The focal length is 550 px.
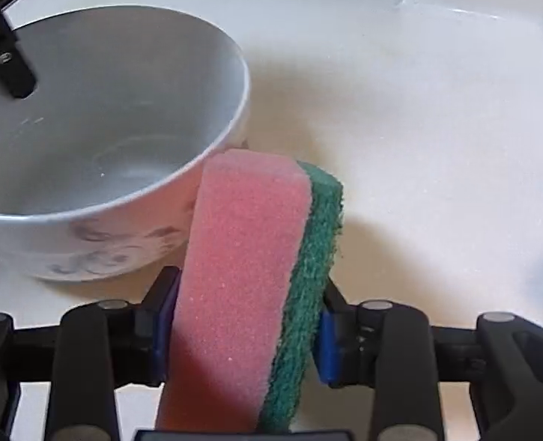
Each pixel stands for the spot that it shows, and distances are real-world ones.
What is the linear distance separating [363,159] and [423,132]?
46mm

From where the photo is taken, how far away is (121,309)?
0.331 ft

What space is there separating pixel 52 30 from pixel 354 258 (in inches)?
7.51

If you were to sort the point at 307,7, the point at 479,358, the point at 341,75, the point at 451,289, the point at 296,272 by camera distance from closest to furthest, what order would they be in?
1. the point at 479,358
2. the point at 296,272
3. the point at 451,289
4. the point at 341,75
5. the point at 307,7

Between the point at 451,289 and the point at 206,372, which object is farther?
the point at 451,289

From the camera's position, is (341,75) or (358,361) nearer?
(358,361)

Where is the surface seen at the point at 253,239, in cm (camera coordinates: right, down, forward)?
(-0.3, 0.4, 10.8)

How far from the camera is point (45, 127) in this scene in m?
0.283

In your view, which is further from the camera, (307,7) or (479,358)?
(307,7)

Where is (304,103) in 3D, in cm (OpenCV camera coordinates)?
(2.1, -7.2, 34.2)

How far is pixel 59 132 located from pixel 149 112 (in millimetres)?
52

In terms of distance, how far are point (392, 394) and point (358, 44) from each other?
354mm

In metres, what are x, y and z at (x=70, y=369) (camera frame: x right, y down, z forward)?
(-0.028, 0.022, 0.075)

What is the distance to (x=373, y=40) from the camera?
393 millimetres

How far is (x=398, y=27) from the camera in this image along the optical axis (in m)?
0.405

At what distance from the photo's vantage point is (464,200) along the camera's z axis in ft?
0.932

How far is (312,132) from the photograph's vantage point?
1.061ft

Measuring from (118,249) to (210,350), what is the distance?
105 mm

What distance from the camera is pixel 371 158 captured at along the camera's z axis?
0.307m

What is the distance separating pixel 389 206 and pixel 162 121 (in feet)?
0.417

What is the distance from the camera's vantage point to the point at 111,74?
281mm

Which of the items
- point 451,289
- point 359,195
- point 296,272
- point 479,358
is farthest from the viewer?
point 359,195

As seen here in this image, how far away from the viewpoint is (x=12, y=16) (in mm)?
436
